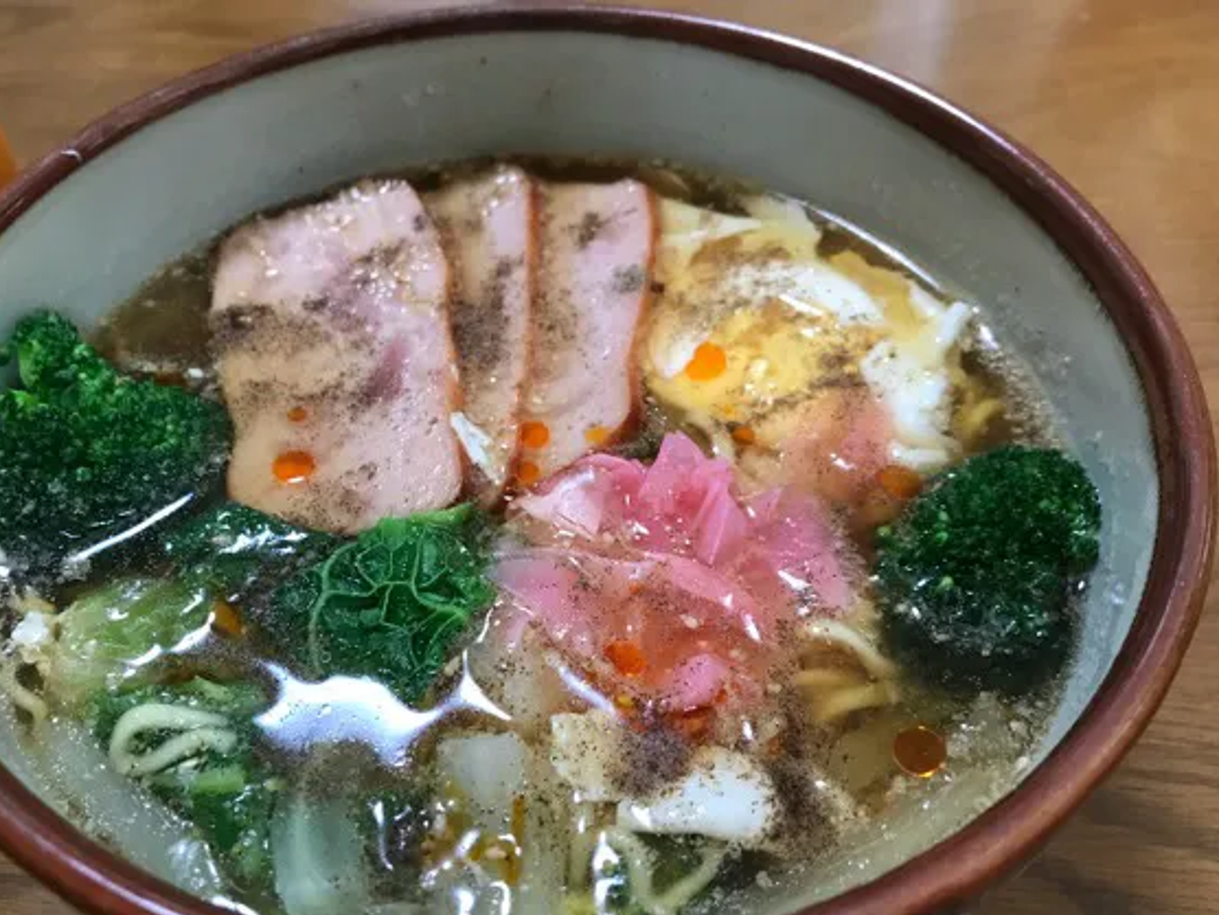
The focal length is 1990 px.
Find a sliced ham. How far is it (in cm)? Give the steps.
Position in the image: (338, 360)
Endpoints: (334, 198), (347, 532)
Size in pixels = √((347 − 334)² + (532 − 198)²) = 334 px
Actual size ≈ 5.2 cm
Distance from the camera = focal length × actual size / size in pixels = 1990 × 5.2 / 334 = 31.0 cm
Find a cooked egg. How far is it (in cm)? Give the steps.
Position in the image: (799, 347)
Endpoints: (658, 260), (954, 446)
Size in pixels = √((954 − 658)² + (446 − 260)²) = 350 px
Actual size ≈ 5.4 cm
Distance from the camera = focal length × actual size / size in pixels = 1990 × 5.4 / 350 = 30.7 cm
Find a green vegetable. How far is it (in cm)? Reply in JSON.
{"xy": [86, 448], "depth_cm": 28.8}
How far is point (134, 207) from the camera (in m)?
0.309
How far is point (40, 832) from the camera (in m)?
0.227
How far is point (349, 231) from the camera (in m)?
0.324
